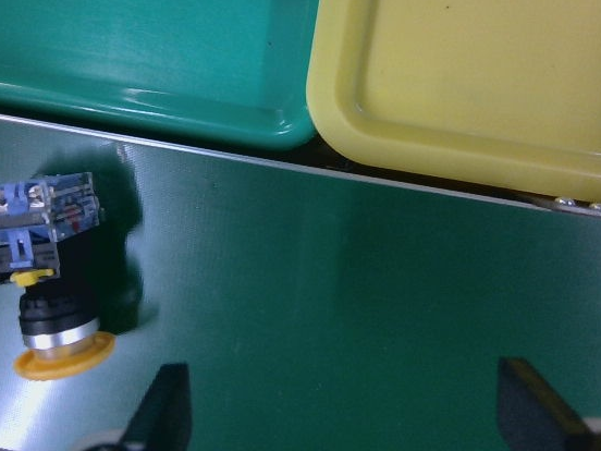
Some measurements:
- Would the gripper fingertips be able to reach the green tray at pixel <175, 32> by moving at most 50 centimeters in a straight line? Answer in JSON.
- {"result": true}
- If the green tray at pixel <175, 32> stays put, which way does the yellow tray at pixel <480, 53> go to reach it, right or left? Answer in JSON.
- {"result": "left"}
